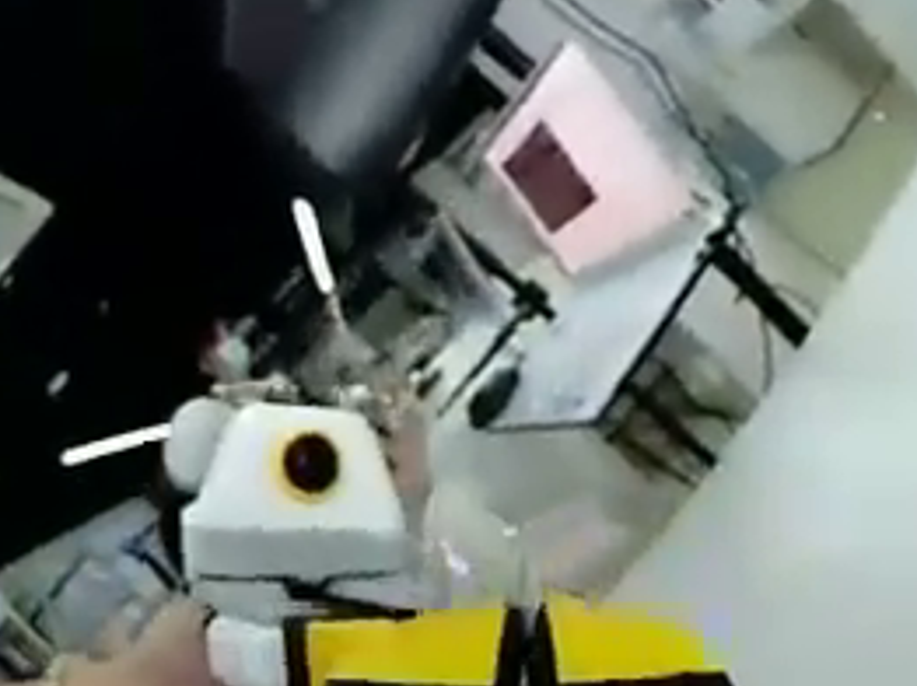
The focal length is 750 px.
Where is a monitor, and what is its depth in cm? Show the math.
Position in the image: (579, 166)
Edges: (523, 94), (642, 246)
Size in the image = √((642 − 523)² + (246 − 94)²) = 193 px
Real size ≈ 22.6 cm
Distance = focal length × real size / size in the image = 750 × 22.6 / 193 = 87.8 cm
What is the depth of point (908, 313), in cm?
55.6
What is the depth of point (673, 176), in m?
0.740
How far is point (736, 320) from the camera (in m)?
2.207
